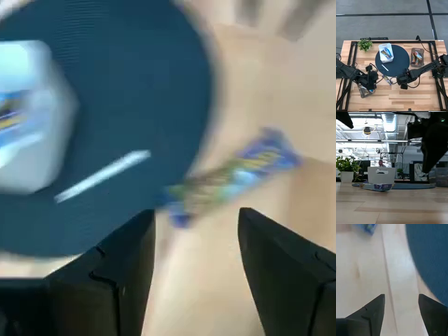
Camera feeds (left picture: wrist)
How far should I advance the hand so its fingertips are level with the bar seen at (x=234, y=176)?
around 18.5 cm
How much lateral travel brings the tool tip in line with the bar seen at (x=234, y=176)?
right: 5.3 cm
